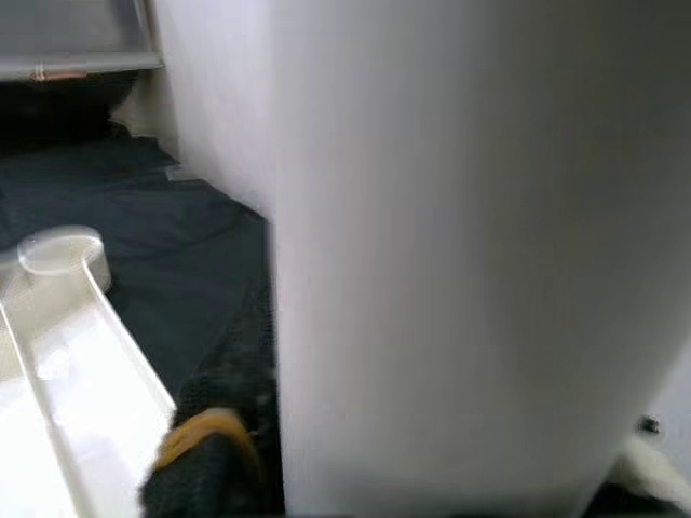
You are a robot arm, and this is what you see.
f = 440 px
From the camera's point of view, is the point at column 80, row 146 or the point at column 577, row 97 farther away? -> That would be the point at column 80, row 146.
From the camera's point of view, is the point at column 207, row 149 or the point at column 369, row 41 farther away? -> That would be the point at column 207, row 149.
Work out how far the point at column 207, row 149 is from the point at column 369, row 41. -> My estimate is 33.5 in.
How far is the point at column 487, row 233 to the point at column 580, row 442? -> Best guess: 1.5 in.
